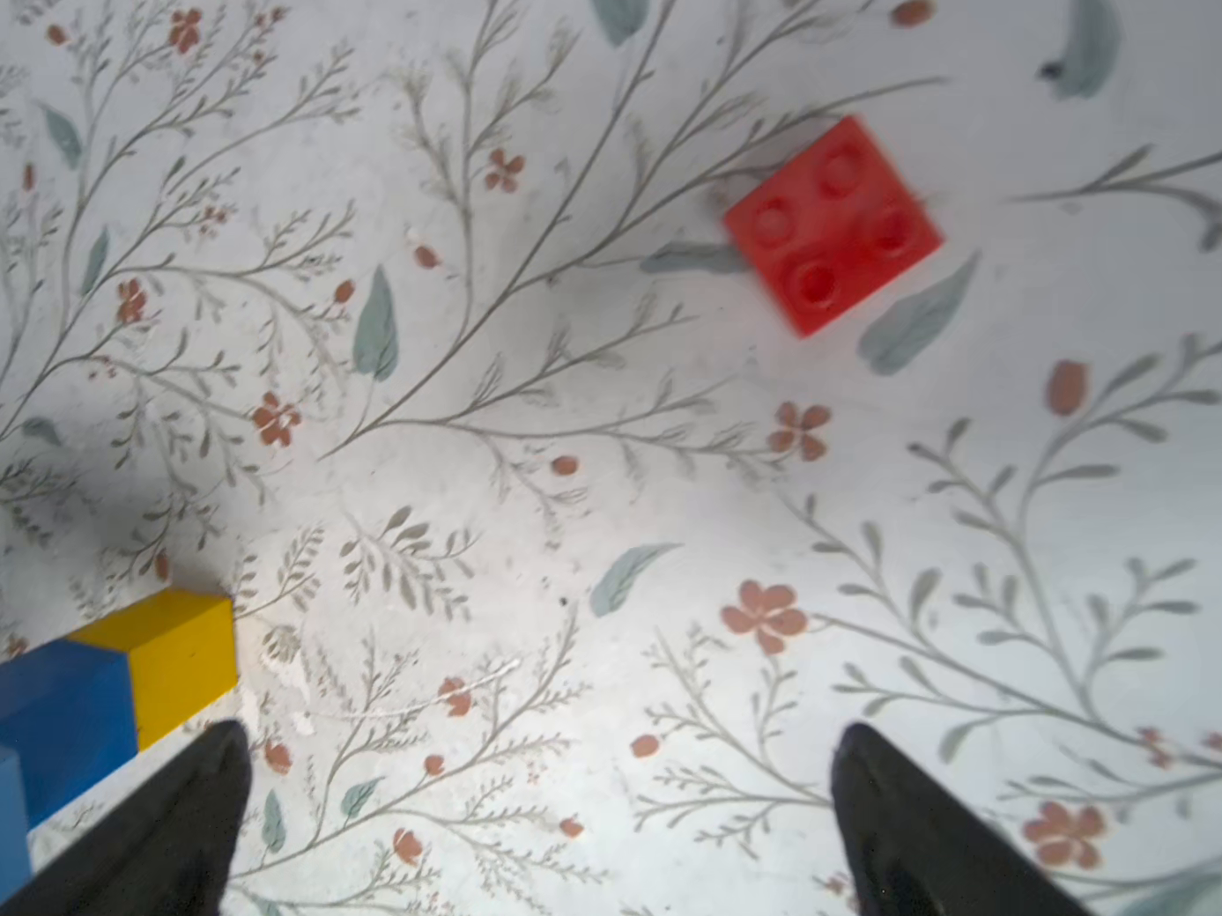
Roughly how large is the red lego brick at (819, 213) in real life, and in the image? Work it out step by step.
Real size: about 3.1 cm
Opposite edges: (785, 165), (874, 290)
Size in the image = sqrt((874 - 785)^2 + (290 - 165)^2) = 153 px
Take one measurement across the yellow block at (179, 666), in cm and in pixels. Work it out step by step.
Real size: about 4.1 cm
Opposite edges: (138, 602), (205, 705)
Size in the image = sqrt((205 - 138)^2 + (705 - 602)^2) = 123 px
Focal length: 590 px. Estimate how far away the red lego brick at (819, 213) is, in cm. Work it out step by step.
Distance from the camera = focal length * real size / size in the image = 590 * 3.1 / 153 = 12.0 cm
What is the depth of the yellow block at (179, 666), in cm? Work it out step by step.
Distance from the camera = focal length * real size / size in the image = 590 * 4.1 / 123 = 19.7 cm
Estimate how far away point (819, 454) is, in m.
0.148
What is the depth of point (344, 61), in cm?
18.1
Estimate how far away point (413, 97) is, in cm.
17.5
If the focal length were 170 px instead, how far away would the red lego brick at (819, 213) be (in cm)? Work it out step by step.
Distance from the camera = focal length * real size / size in the image = 170 * 3.1 / 153 = 3.4 cm
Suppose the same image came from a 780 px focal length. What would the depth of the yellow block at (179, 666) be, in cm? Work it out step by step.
Distance from the camera = focal length * real size / size in the image = 780 * 4.1 / 123 = 26.0 cm
